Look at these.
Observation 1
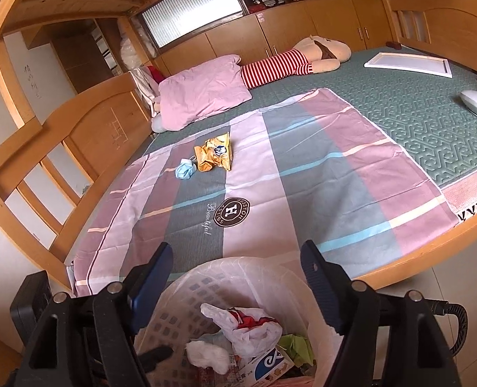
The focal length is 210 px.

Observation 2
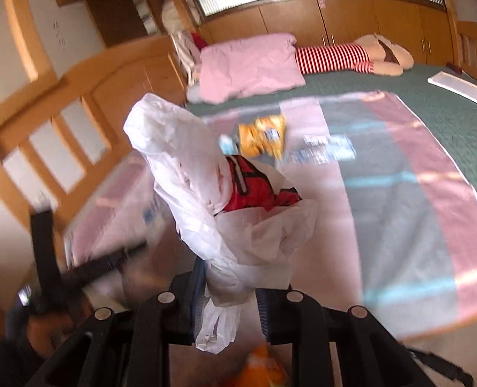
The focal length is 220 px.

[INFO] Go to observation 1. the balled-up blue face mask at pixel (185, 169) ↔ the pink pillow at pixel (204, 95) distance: 23.1 in
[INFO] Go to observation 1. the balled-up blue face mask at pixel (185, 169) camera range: 23.9 in
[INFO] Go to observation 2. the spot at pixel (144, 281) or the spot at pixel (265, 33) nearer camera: The spot at pixel (144, 281)
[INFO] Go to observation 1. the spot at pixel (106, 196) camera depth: 30.2 in
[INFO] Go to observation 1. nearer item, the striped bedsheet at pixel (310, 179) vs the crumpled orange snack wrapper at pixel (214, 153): The striped bedsheet
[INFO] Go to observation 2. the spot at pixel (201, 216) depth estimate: 3.8 in
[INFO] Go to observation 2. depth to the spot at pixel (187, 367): 8.5 in
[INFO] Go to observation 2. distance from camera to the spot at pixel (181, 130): 3.6 in
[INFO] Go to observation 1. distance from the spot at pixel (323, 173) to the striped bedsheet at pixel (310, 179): 1.3 in
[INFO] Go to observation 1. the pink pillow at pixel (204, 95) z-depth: 39.4 in
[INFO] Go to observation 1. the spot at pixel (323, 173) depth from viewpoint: 16.0 in
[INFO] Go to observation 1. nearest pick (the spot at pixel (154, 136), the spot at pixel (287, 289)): The spot at pixel (287, 289)
